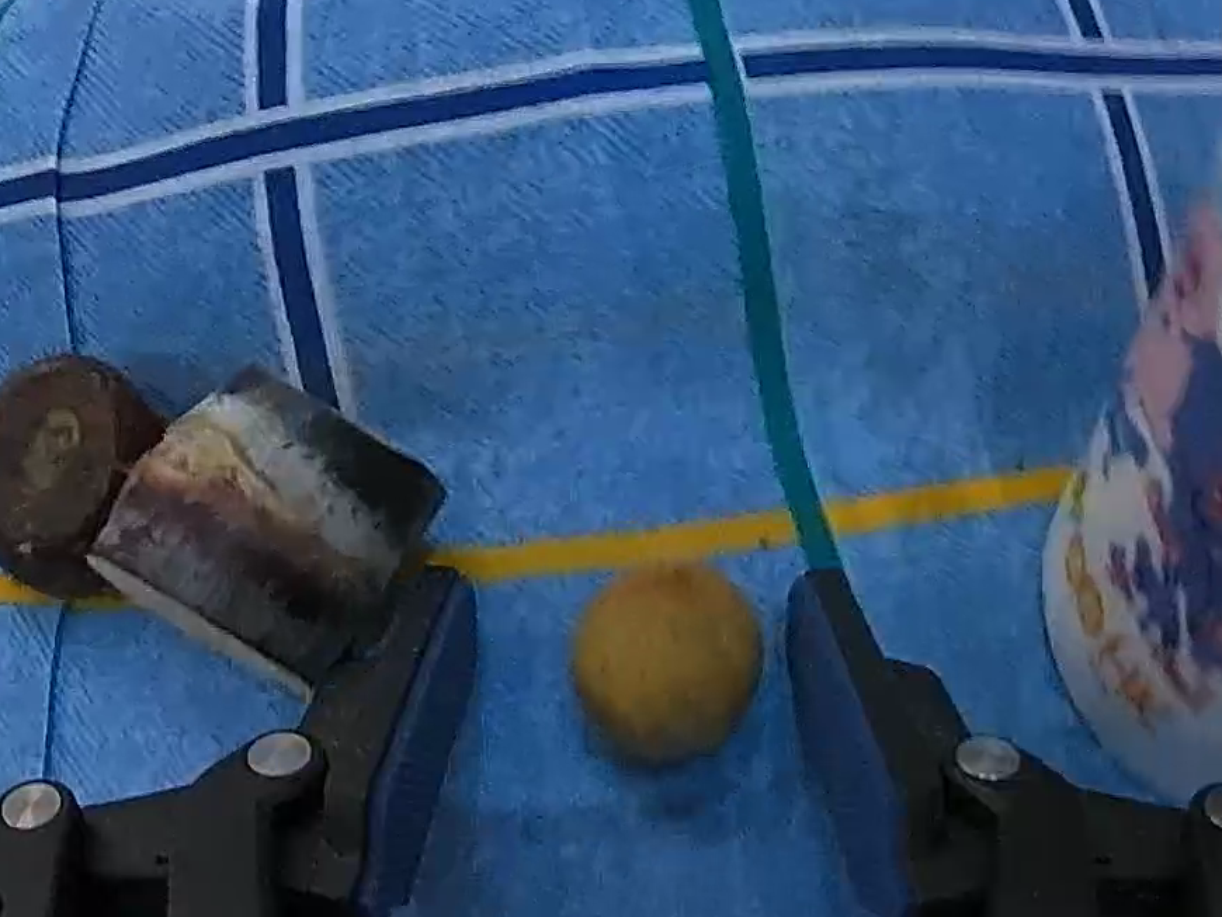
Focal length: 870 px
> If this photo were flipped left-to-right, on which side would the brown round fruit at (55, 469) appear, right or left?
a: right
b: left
a: right
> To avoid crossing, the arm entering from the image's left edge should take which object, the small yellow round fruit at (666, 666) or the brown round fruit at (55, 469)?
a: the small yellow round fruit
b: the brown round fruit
b: the brown round fruit
